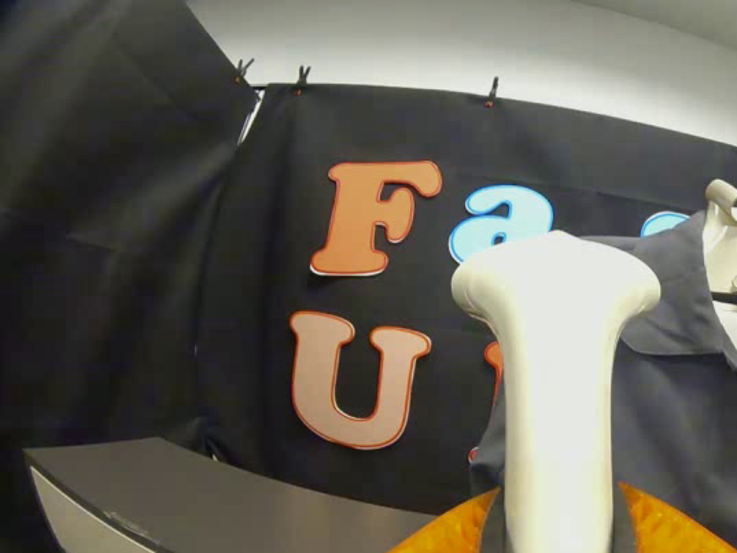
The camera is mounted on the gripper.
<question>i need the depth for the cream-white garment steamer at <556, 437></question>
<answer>about 4.3 in</answer>
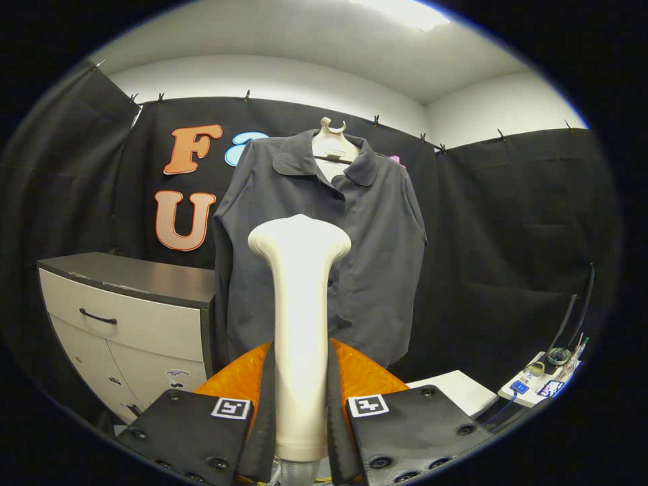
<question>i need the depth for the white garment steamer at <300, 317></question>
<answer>about 4.8 in</answer>
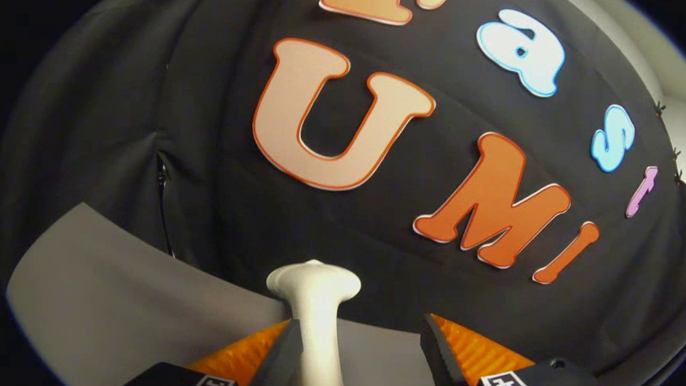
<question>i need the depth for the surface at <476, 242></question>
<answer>about 23.4 in</answer>
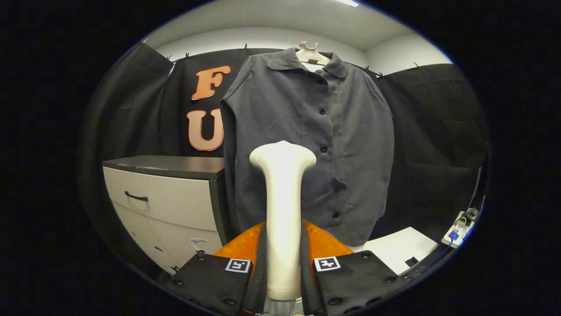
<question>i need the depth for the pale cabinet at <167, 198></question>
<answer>about 10.2 in</answer>
